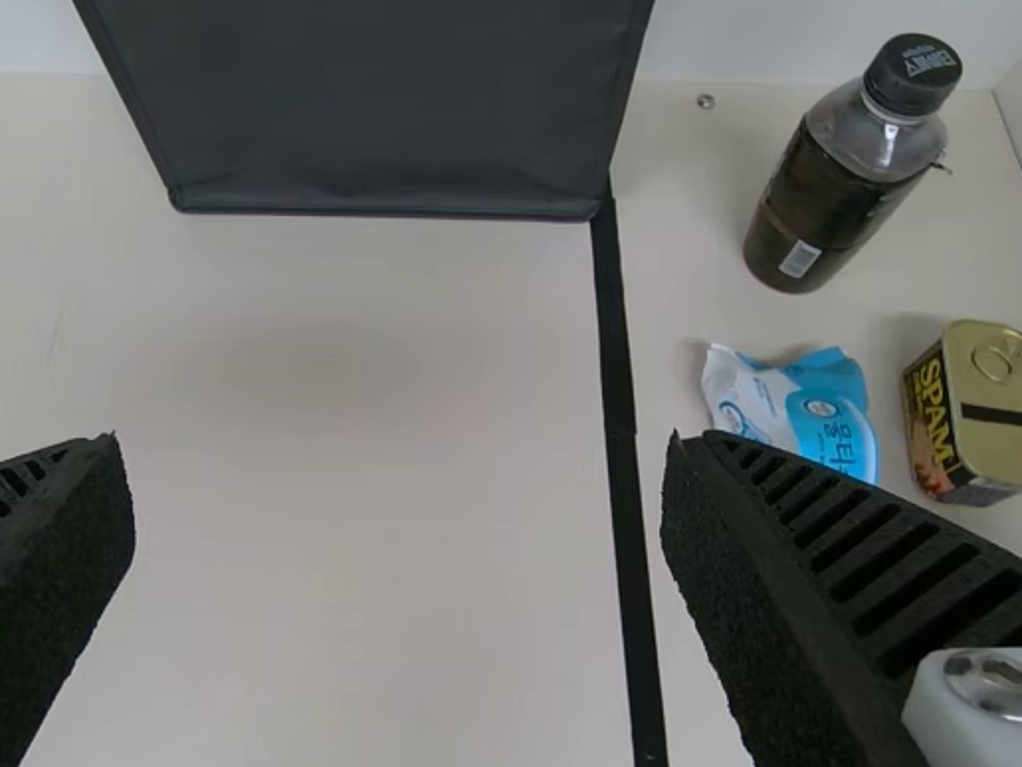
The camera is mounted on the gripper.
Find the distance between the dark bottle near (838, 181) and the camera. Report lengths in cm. 43.5 cm
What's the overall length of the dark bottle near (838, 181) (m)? 0.173 m
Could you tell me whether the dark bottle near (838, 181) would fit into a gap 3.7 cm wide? No
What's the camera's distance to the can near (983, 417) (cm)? 44.2 cm
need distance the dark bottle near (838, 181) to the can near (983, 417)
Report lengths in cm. 15.9 cm
